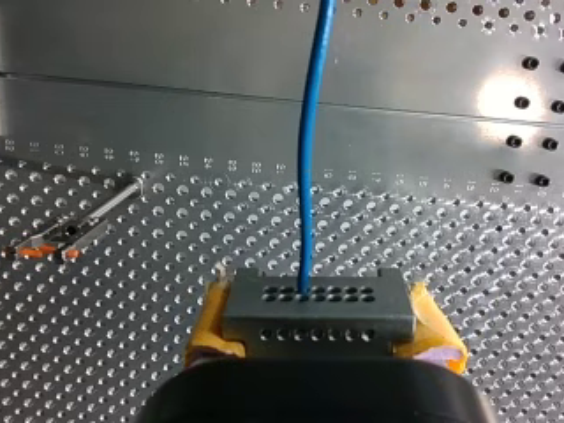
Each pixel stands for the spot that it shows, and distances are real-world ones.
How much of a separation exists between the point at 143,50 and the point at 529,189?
13.00 inches

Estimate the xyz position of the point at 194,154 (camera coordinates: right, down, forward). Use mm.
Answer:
(-71, -47, 440)

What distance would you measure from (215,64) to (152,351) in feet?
0.861

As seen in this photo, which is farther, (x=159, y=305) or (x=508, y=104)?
(x=159, y=305)

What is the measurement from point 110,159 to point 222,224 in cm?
10.5

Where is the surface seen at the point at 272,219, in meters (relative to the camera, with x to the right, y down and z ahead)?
(-0.008, 0.007, 0.452)

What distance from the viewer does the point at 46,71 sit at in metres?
0.427

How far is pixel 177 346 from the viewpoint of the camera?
1.606ft

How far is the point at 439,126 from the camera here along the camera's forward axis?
0.424 meters

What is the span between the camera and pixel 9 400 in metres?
0.517

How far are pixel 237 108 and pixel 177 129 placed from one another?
0.169 ft

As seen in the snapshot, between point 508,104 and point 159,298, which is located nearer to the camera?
point 508,104

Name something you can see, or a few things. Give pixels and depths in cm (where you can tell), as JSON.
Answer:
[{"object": "blue cable", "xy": [309, 177]}, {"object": "orange-tipped clip", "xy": [44, 249], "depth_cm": 29.6}, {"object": "grey connector", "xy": [318, 309]}]

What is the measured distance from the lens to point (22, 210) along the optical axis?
460mm

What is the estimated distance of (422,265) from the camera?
461 millimetres

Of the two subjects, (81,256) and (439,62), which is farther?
(81,256)

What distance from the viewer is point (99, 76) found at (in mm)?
426

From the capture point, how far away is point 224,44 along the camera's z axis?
1.361 ft
